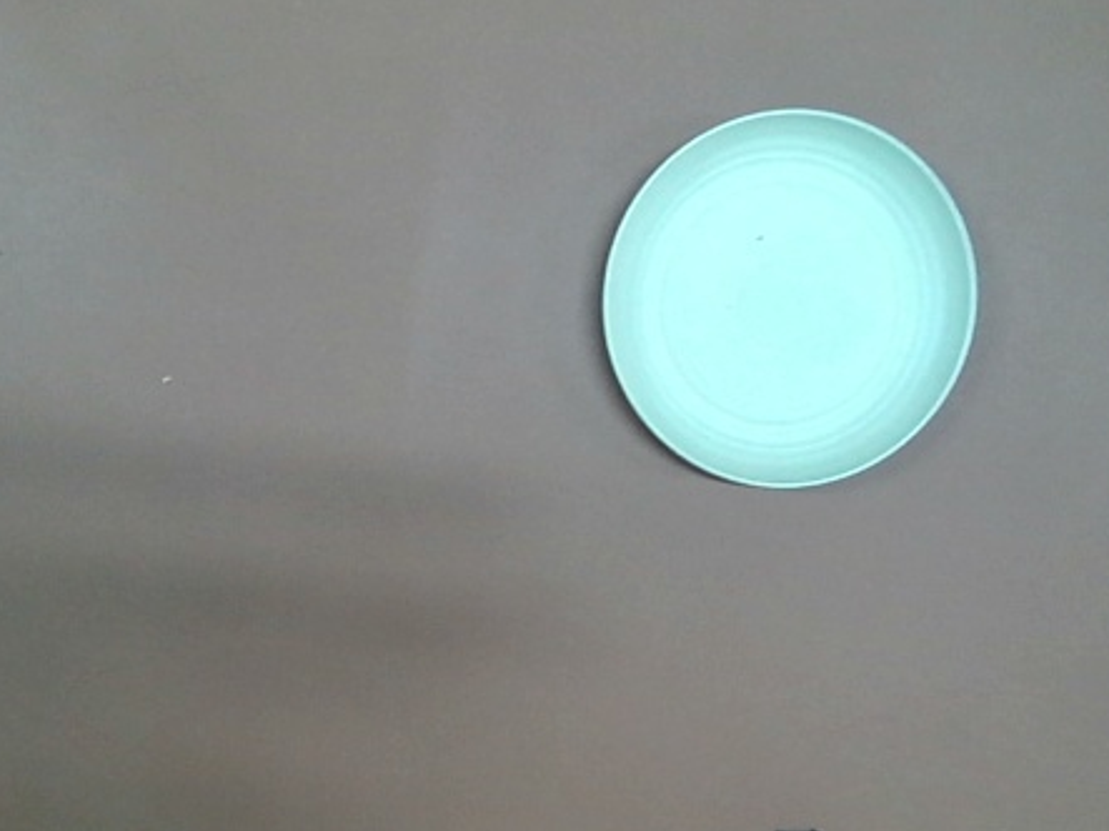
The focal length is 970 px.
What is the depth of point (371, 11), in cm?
58.3
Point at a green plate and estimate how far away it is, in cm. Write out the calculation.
Position in the image: (789, 296)
Opposite edges: (655, 433), (925, 162)
Apparent size = √((925 − 655)² + (433 − 162)²) = 383 px
Real size ≈ 22.5 cm
Distance = focal length × real size / apparent size = 970 × 22.5 / 383 = 57.0 cm
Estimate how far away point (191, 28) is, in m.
0.59
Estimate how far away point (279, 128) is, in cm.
59.5
